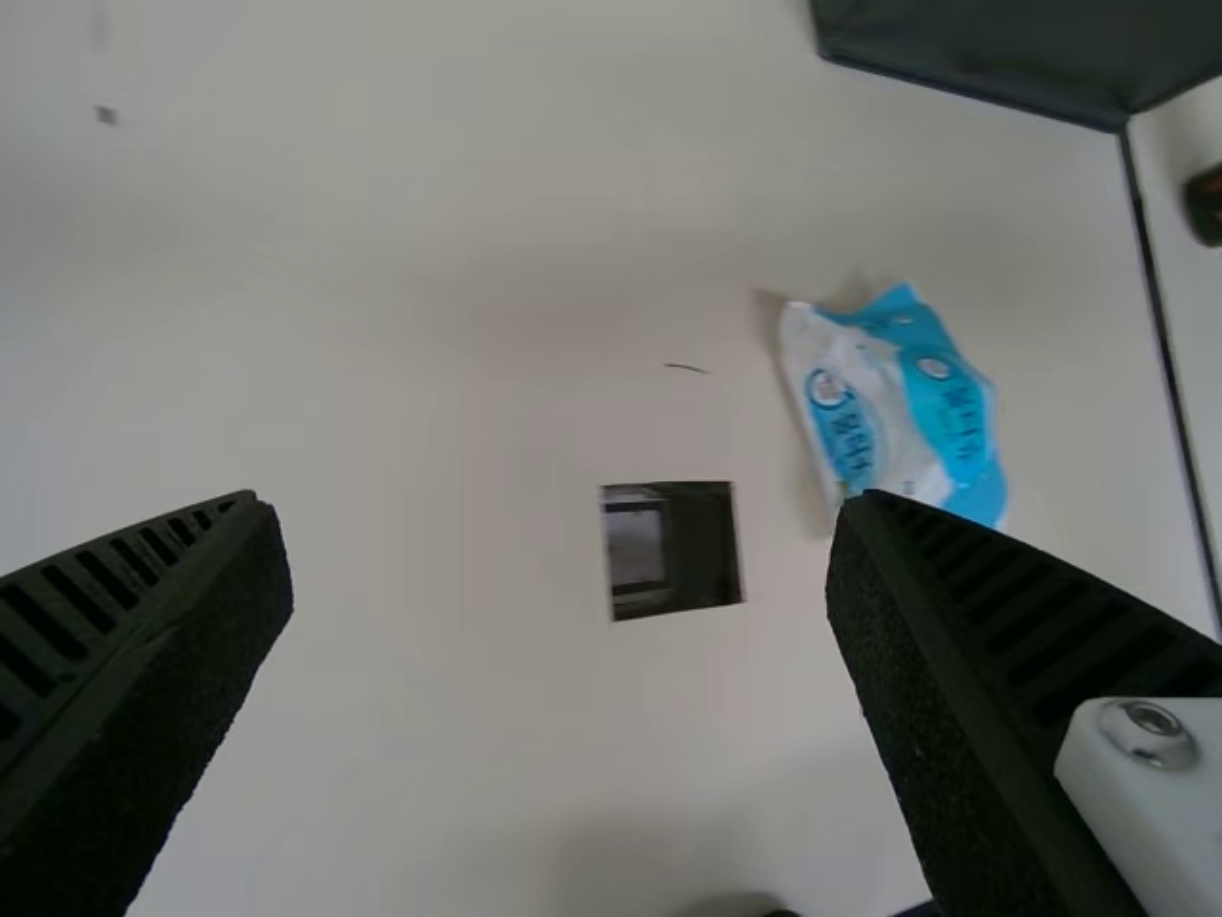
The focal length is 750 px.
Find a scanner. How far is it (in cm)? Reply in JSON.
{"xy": [673, 551], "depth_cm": 35.2}
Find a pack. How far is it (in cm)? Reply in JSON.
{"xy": [892, 407], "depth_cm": 35.2}
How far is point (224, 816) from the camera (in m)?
0.260
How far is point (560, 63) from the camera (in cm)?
37.0
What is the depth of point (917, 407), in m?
0.346
